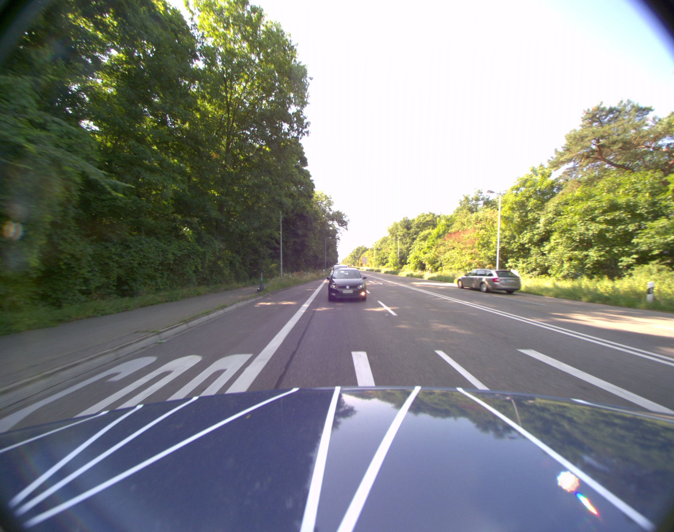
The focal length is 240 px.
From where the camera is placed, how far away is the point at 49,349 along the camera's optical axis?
187 inches

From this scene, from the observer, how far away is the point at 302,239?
32097mm

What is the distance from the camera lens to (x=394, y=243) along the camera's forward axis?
70.4 meters

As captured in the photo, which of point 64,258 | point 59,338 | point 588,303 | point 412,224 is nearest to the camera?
point 59,338

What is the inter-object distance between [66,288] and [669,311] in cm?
2026

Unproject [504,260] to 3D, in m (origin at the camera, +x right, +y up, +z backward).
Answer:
(22.76, 1.09, -32.43)

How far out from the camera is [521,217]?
2303 centimetres

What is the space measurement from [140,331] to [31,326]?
2.45 meters

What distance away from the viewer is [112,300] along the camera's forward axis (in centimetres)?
891

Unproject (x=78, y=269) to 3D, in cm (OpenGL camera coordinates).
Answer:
(-832, -2, -756)

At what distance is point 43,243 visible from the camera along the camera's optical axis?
6789mm

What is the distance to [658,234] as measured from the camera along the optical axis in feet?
43.5

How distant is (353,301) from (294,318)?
12.5ft

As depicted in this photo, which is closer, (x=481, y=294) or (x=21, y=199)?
(x=21, y=199)

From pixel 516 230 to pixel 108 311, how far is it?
1164 inches

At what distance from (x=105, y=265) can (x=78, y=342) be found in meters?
4.99

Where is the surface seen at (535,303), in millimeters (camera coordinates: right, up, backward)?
(8922, -1592, -10722)

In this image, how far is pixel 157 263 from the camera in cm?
1080

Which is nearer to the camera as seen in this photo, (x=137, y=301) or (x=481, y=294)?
(x=137, y=301)

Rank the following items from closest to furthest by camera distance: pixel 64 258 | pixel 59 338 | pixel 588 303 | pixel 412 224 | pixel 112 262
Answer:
pixel 59 338, pixel 64 258, pixel 112 262, pixel 588 303, pixel 412 224

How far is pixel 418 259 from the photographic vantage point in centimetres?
4606

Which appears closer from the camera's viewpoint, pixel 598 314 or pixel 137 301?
pixel 598 314

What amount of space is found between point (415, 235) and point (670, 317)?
50.3 m
